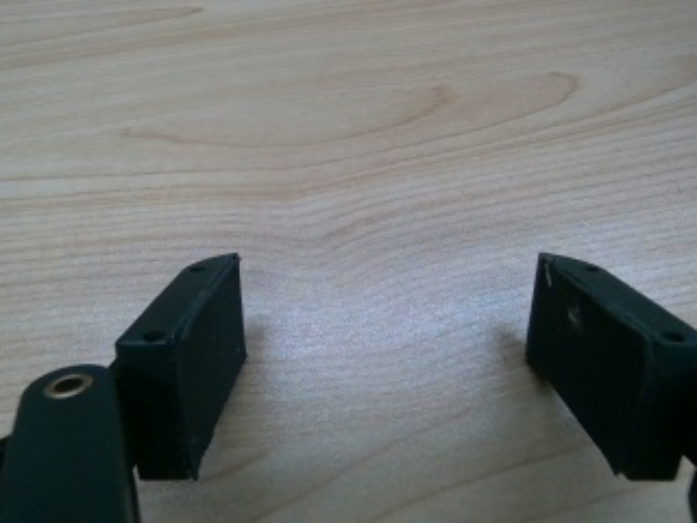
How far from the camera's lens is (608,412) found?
0.230 feet

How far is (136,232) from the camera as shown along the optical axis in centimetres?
11.9

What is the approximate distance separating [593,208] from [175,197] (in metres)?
0.111

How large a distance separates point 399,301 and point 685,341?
0.059 m

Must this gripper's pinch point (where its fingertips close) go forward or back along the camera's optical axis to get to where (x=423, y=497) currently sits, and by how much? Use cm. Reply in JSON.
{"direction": "back", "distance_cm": 2.2}

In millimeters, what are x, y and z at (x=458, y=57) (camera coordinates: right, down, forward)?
(36, -67, 155)

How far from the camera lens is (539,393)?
102 mm

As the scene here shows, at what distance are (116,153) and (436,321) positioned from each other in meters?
0.099

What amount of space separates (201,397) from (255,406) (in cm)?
3.1

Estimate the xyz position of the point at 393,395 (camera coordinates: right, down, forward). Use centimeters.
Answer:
(0.9, 2.9, 10.1)

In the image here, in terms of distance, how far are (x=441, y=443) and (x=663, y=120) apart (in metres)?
0.119

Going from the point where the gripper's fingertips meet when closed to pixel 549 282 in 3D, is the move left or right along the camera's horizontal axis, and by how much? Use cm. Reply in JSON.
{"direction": "right", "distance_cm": 2.8}

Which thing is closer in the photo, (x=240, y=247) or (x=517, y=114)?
(x=240, y=247)

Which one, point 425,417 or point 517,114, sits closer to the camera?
point 425,417

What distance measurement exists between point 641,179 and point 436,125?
2.30 inches

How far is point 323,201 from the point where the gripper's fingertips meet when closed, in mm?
30

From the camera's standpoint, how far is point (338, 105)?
14.3 cm

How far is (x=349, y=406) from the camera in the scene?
0.326 ft

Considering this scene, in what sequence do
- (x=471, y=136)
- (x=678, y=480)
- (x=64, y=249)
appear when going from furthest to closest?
(x=471, y=136), (x=64, y=249), (x=678, y=480)

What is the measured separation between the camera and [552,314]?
0.084 metres

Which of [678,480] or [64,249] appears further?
[64,249]

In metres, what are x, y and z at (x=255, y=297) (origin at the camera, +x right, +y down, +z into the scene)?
(-0.022, 0.009, 0.111)

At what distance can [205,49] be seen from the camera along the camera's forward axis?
0.155m

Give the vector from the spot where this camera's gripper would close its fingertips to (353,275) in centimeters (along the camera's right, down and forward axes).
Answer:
(-0.7, -0.3, 0.2)

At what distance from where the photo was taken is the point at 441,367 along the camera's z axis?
10.4 cm

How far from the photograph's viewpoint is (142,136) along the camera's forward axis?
135mm

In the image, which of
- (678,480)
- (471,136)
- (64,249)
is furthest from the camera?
(471,136)
